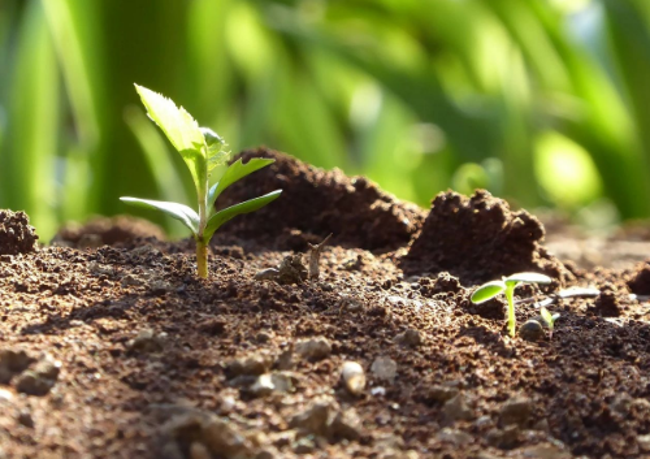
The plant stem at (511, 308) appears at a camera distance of 328 mm.
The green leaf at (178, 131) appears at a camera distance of 325 mm.
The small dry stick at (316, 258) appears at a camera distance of 353 mm.
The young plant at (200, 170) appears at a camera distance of 332 mm.
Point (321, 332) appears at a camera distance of 310 mm.
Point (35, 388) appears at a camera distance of 277 mm.
